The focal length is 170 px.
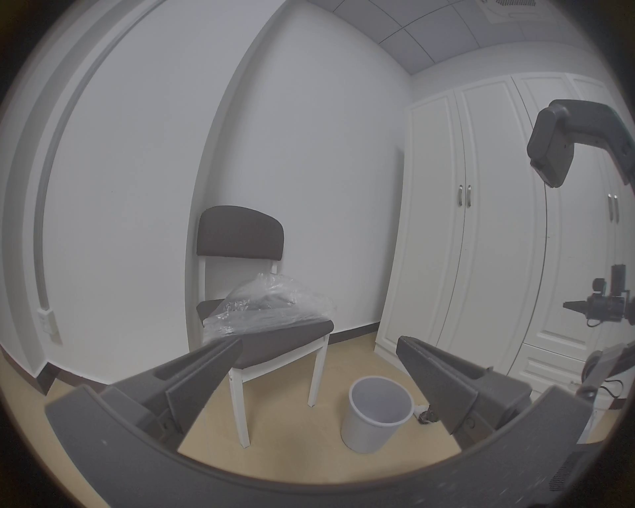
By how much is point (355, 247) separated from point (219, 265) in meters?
0.814

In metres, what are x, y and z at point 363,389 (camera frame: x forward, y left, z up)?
(0.540, -0.176, -0.516)

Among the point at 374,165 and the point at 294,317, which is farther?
the point at 374,165

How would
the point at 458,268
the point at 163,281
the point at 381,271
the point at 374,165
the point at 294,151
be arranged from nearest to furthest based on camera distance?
the point at 163,281 < the point at 458,268 < the point at 294,151 < the point at 374,165 < the point at 381,271

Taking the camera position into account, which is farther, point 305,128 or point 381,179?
point 381,179

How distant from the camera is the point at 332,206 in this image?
3.225 ft

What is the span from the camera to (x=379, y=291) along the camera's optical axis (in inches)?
52.44

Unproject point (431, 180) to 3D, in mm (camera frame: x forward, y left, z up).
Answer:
(815, -647, 426)

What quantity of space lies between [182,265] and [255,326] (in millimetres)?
278

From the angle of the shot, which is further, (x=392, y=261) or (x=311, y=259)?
(x=392, y=261)

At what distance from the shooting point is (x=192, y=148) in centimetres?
37.5

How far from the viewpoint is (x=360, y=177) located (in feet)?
3.483

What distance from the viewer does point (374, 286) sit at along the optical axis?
128.7 cm

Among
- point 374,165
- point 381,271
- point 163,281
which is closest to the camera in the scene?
point 163,281

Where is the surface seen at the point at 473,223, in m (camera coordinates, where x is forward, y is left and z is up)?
(0.625, -0.739, 0.147)

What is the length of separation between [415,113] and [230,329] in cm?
152.3

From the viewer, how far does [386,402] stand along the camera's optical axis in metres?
0.512

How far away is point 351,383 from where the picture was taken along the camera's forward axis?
0.774m

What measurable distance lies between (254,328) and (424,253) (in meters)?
0.895

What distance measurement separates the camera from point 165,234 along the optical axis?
38.1 centimetres

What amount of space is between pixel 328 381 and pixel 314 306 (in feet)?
1.780

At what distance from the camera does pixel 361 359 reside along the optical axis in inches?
38.90

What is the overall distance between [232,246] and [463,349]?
114.9cm
